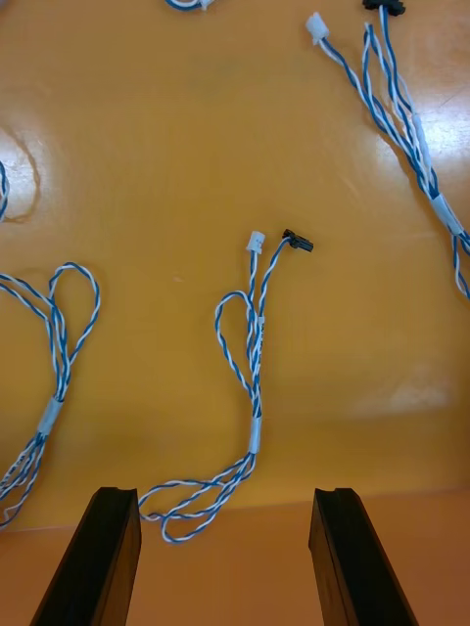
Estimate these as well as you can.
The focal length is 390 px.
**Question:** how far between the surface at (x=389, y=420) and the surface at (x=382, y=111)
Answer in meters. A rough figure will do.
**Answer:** ~0.14 meters.

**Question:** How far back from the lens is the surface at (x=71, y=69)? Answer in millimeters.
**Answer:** ~145 millimeters.

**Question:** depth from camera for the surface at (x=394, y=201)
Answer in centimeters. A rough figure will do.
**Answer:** ~16 centimeters.

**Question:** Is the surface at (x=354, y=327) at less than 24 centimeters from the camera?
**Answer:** Yes.

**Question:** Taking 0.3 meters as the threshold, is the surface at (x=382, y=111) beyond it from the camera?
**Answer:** No.

